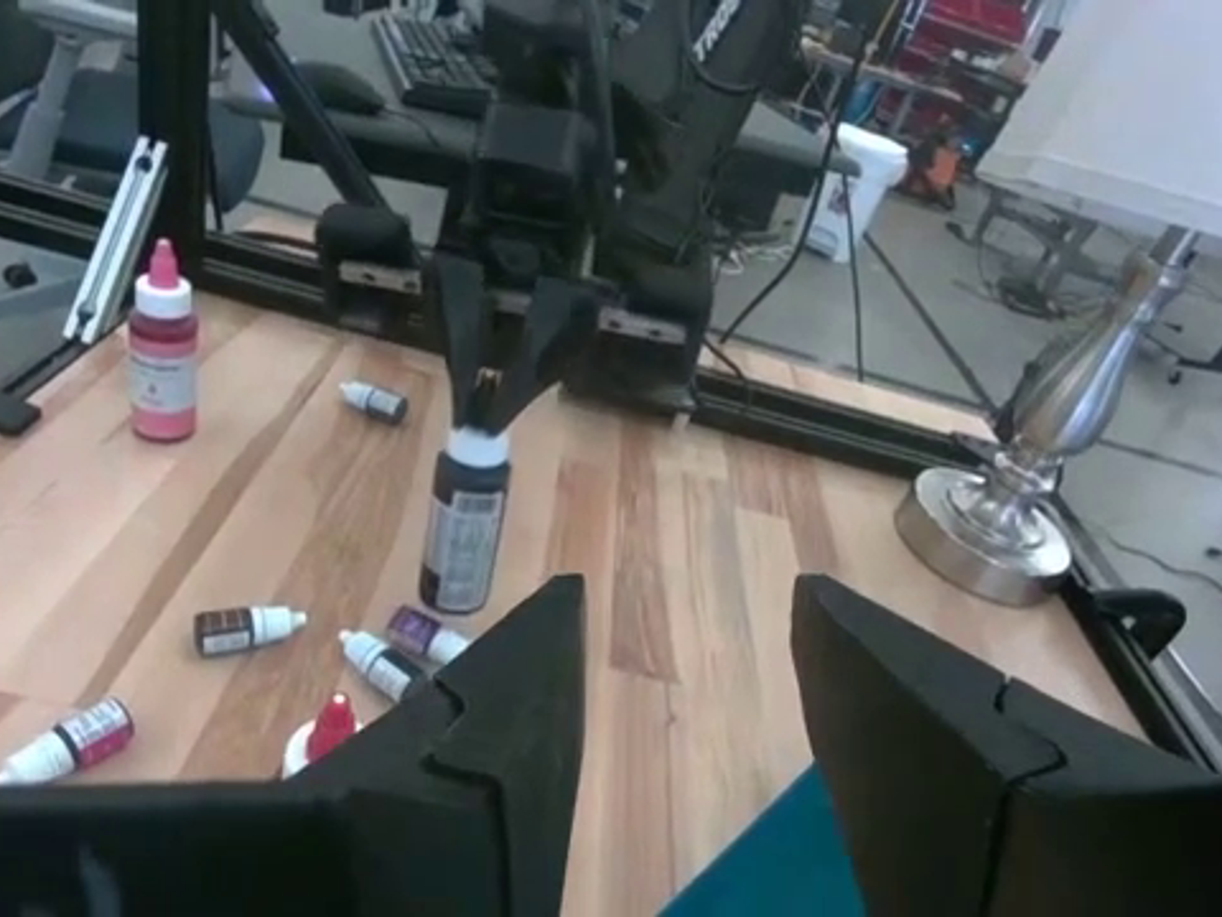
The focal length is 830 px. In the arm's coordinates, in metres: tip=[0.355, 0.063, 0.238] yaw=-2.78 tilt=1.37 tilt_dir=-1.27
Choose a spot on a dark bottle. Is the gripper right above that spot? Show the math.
Dark bottle: at (462, 533)
Where the gripper would land: below the image
Offset right in the image ~ -0.025 m
Offset up in the image ~ 0.218 m
Image right, in the arm's axes = (cos(yaw), sin(yaw)) = (cos(-2.78), sin(-2.78)) = (-0.935, -0.354)
Image up, in the arm's axes = (-sin(yaw), cos(yaw)) = (0.354, -0.935)
Move = offset right * image right + offset up * image up = -0.025 * (-0.935, -0.354) + 0.218 * (0.354, -0.935) = (0.101, -0.195) m
New position = tip + move = (0.355, 0.063) + (0.101, -0.195) = (0.456, -0.132) m
Length of the move = sqrt(0.101**2 + (-0.195)**2) = 0.220 m
Lined up (within 0.02 m)? 0.220 >= 0.02, so no
